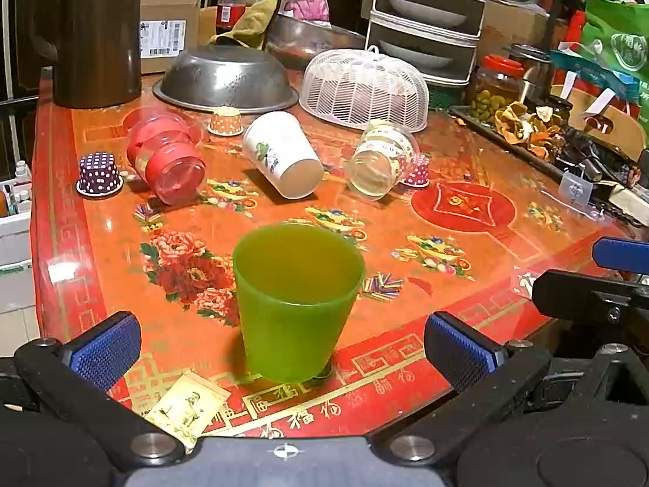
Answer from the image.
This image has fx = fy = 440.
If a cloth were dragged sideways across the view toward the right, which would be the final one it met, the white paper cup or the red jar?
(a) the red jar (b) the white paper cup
b
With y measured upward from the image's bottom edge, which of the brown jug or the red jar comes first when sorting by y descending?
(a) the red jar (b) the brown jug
b
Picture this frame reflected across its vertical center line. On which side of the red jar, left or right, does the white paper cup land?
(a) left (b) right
a
